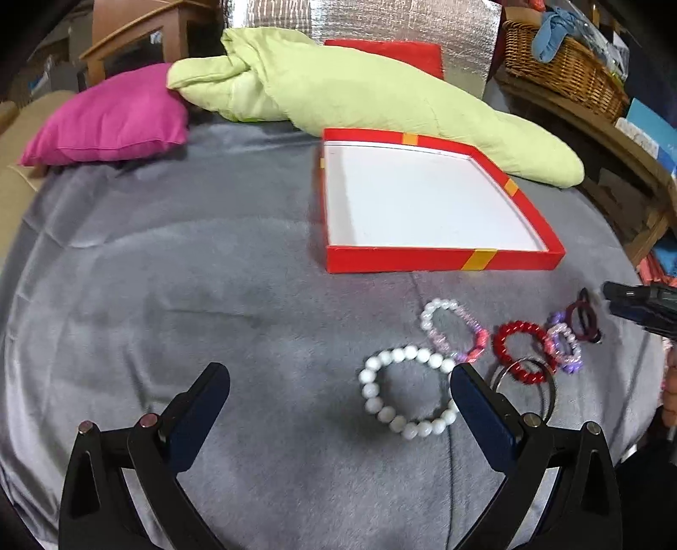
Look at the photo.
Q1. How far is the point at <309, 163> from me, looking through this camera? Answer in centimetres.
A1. ~33.4 centimetres

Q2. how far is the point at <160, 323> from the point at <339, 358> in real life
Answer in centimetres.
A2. ~14.3 centimetres

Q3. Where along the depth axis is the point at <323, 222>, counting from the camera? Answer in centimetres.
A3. ~24.9 centimetres

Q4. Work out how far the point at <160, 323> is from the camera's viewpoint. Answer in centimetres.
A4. ~17.0 centimetres

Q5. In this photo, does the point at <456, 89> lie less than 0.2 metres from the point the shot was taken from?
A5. no

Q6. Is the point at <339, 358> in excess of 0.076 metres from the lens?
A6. yes

